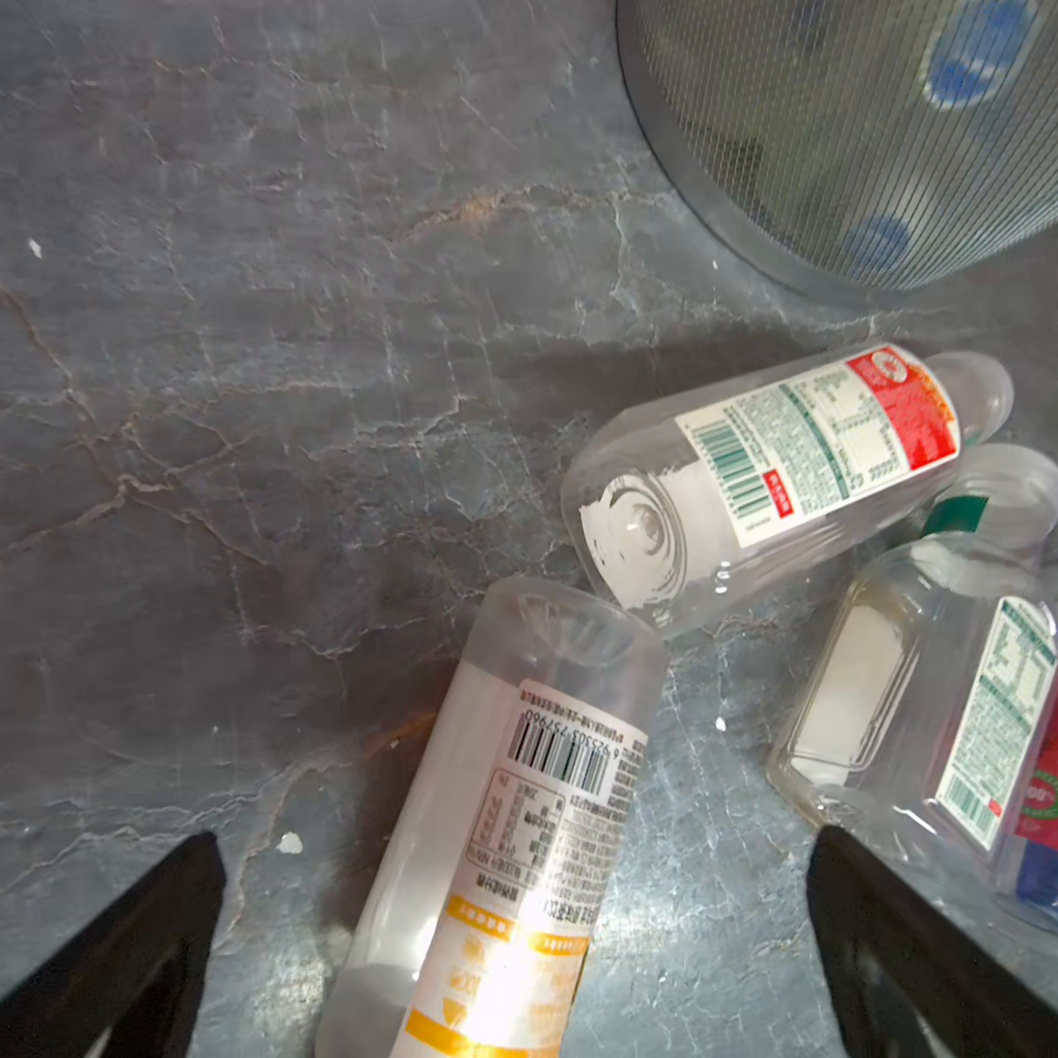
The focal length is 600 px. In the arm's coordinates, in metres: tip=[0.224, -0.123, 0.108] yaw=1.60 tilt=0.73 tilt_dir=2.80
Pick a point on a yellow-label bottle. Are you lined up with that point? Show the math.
Yellow-label bottle: pixel (526, 761)
Going straight down, the gripper lands at: (434, 791)
Offset right in the image ≈ 0.019 m
Offset up in the image ≈ 0.008 m
Image right, in the arm's axes = (cos(yaw), sin(yaw)) = (cos(1.60), sin(1.60)) = (-0.029, 1.000)
Image up, in the arm's axes = (-sin(yaw), cos(yaw)) = (-1.000, -0.029)
Move = offset right · image right + offset up · image up = 0.019 · (-0.029, 1.000) + 0.008 · (-1.000, -0.029) = (-0.009, 0.019) m
New position = tip + move = (0.224, -0.123) + (-0.009, 0.019) = (0.215, -0.104) m
Distance to move = √((-0.009)² + 0.019²) = 0.021 m
Lined up (within 0.02 m)? 0.021 ≥ 0.02, so no
